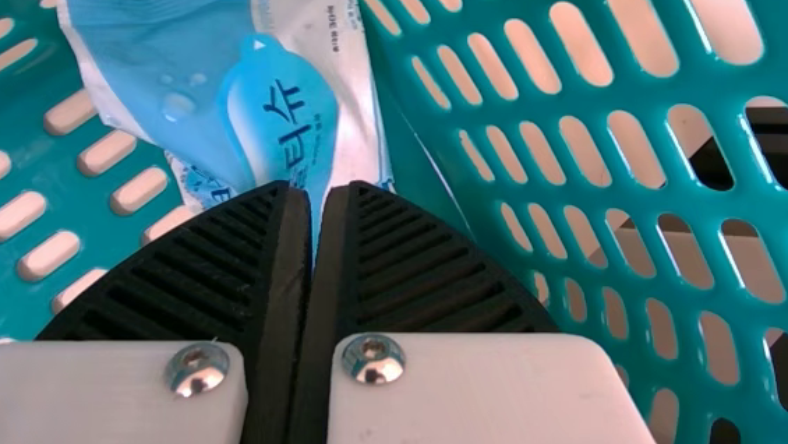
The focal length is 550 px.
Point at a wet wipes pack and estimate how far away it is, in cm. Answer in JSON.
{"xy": [233, 66], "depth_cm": 16.0}
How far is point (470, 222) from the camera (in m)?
0.242
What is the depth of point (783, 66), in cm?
10.8
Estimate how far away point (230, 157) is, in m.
0.158
